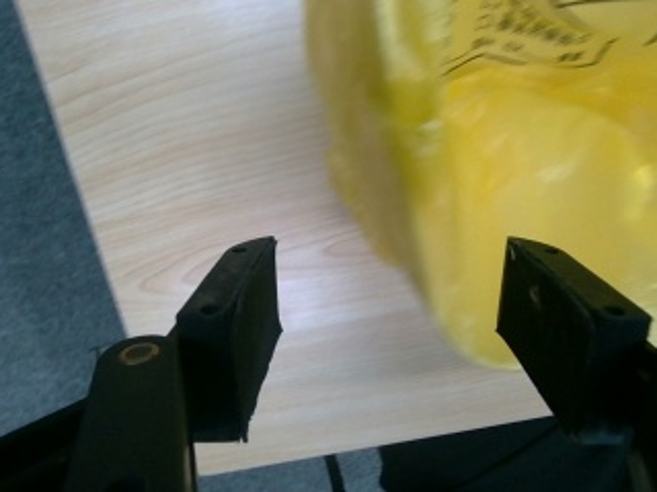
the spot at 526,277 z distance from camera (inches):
3.6
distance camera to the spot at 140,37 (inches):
9.9
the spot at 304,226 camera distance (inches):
10.6
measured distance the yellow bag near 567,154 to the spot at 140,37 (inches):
9.8
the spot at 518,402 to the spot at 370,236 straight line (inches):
5.8
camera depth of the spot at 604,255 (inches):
10.2
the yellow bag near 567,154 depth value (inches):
9.9
